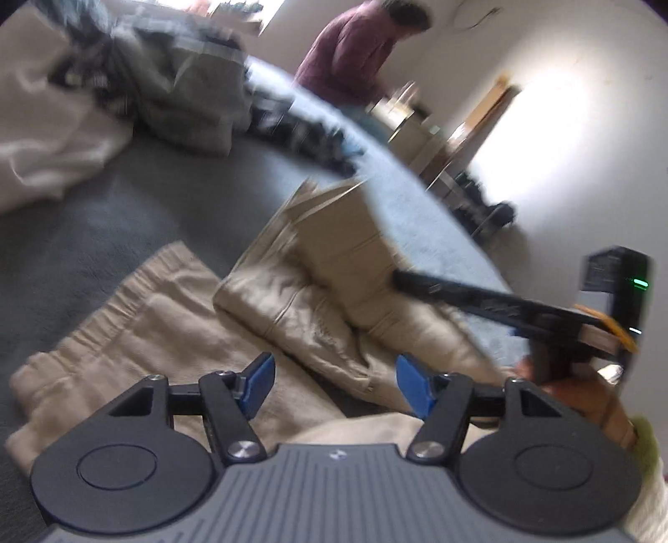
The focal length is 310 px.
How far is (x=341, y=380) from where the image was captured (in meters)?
0.199

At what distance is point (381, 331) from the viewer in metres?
0.238

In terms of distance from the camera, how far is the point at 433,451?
6.1 centimetres

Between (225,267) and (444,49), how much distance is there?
8.553 feet

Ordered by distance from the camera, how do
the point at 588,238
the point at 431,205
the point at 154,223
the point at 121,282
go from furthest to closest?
the point at 588,238
the point at 431,205
the point at 154,223
the point at 121,282

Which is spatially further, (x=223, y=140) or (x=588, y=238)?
(x=588, y=238)

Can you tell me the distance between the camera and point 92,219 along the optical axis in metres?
0.172

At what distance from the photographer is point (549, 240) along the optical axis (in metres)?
1.446

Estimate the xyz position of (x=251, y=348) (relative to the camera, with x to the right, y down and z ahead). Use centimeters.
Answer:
(-5.3, 3.9, 18.4)

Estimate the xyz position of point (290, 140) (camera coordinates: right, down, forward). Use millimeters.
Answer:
(-77, -238, 469)

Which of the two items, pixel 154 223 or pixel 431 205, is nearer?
pixel 154 223

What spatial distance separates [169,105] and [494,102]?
2019mm

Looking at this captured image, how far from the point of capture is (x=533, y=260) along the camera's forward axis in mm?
1518

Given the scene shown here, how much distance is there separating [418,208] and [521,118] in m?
1.535

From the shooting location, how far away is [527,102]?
1456 millimetres

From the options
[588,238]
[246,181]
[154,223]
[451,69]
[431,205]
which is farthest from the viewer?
[451,69]

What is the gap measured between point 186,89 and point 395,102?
5.548 ft

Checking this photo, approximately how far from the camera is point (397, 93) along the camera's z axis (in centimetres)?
160.7

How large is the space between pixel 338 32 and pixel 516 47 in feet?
4.876

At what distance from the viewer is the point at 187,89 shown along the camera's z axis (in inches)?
9.67

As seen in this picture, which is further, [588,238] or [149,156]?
[588,238]

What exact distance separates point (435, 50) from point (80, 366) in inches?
108.77

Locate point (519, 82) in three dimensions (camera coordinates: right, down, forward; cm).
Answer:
(119.8, -133.3, 146.3)
